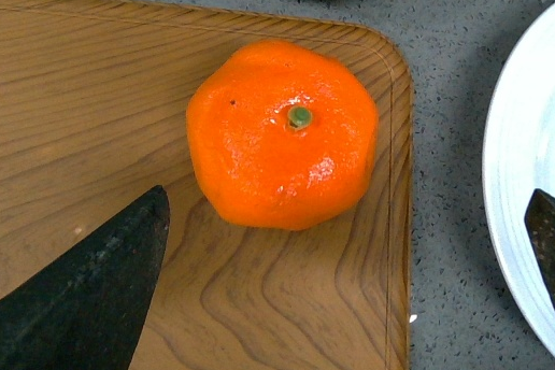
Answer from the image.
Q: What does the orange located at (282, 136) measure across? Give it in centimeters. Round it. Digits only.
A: 7
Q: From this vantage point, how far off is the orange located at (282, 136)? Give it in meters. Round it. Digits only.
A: 0.14
